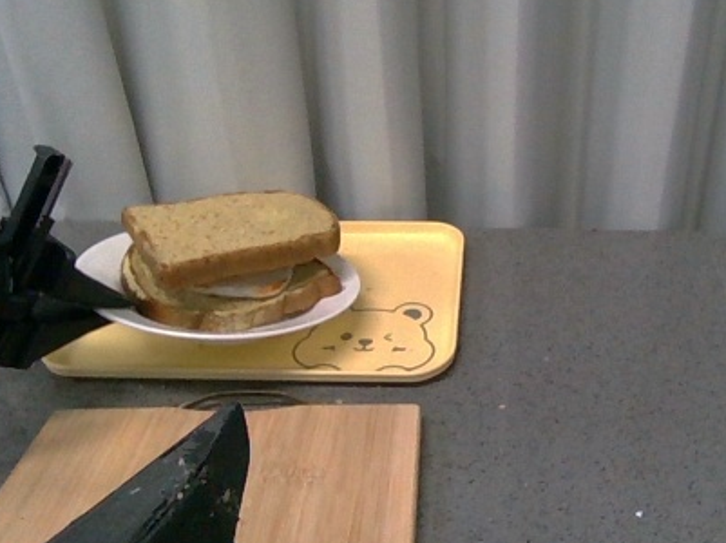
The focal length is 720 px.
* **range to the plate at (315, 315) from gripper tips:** 42.9 centimeters
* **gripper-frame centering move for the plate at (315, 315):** left: 11.9 centimeters, down: 22.1 centimeters
